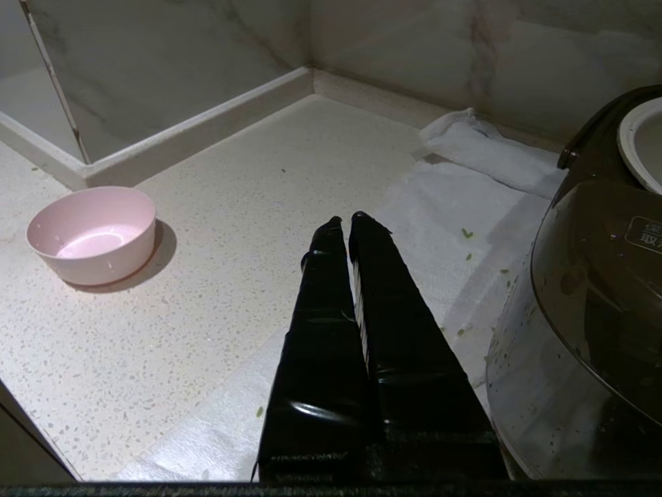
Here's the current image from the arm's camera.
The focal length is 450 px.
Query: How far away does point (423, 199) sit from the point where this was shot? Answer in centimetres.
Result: 51.8 centimetres.
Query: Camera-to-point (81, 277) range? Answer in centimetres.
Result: 40.3 centimetres.
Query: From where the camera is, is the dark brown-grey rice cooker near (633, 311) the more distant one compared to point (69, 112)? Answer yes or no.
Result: No.
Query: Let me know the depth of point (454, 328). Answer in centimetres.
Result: 38.7 centimetres.
